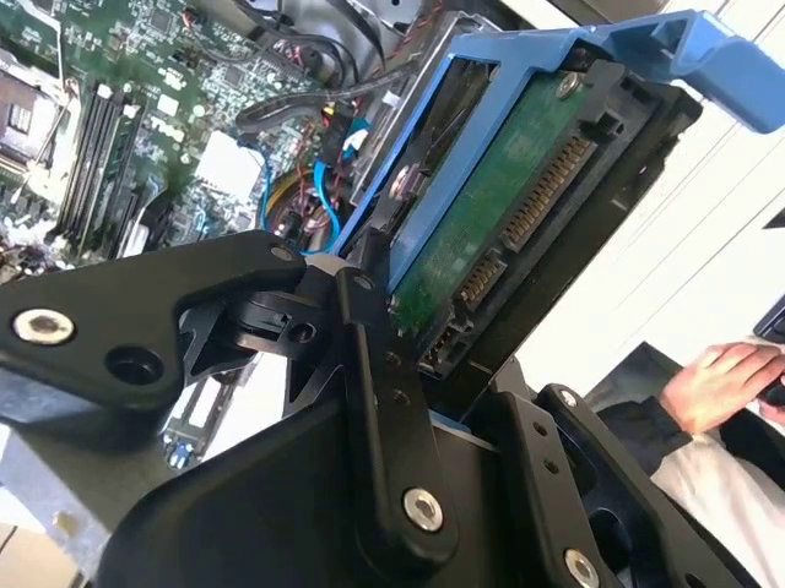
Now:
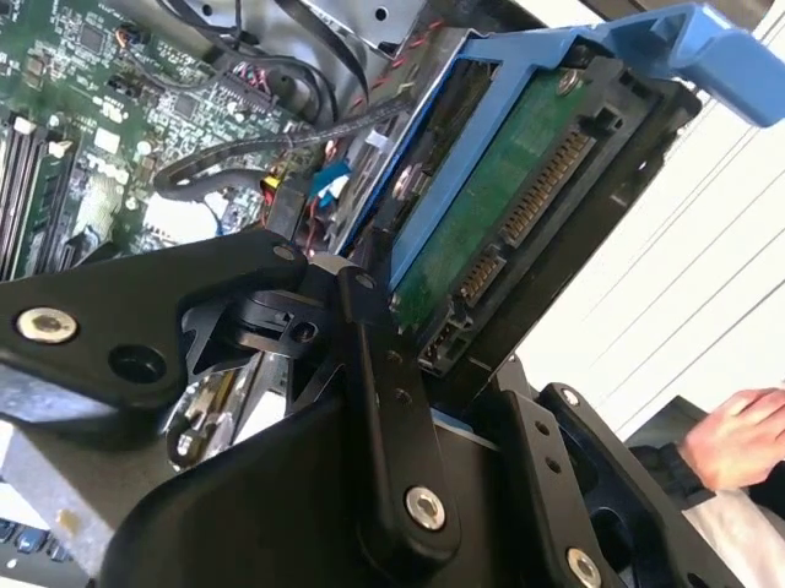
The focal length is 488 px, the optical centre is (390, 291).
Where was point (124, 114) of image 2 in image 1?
[183, 83]
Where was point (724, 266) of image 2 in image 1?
[684, 218]
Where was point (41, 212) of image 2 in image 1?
[114, 164]
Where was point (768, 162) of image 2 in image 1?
[718, 127]
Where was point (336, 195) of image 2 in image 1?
[357, 147]
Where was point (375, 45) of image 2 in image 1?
[391, 25]
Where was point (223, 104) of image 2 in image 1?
[264, 75]
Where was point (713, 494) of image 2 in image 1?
[690, 438]
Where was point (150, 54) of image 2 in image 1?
[206, 33]
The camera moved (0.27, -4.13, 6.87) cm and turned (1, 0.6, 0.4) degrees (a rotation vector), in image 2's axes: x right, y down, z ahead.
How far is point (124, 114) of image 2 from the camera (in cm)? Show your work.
Same point in image 1: (183, 83)
Lens distortion: small
Without the rotation = (183, 83) rotated by (-1, -0.6, -0.4) degrees = (177, 94)
Parallax in x = 177 - 124 = 53 px
Pixels from centre = 177 - 390 = -213 px
Depth = (focal length * move right - pixels from centre * move ahead) / parallax = (488 * 0.27 - (-213) * 6.87) / 53 = (131.76 - (-1463.31)) / 53 = 1595.07 / 53 = 30.1 cm
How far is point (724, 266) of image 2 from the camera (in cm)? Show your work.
Same point in image 1: (684, 218)
Lens distortion: small
Without the rotation = (684, 218) rotated by (-1, -0.6, -0.4) degrees = (676, 225)
Parallax in x = 676 - 724 = -48 px
Pixels from centre = 676 - 390 = 286 px
Depth = (focal length * move right - pixels from centre * move ahead) / parallax = (488 * 0.27 - 286 * 6.87) / (-48) = (131.76 - 1964.82) / (-48) = -1833.06 / (-48) = 38.2 cm
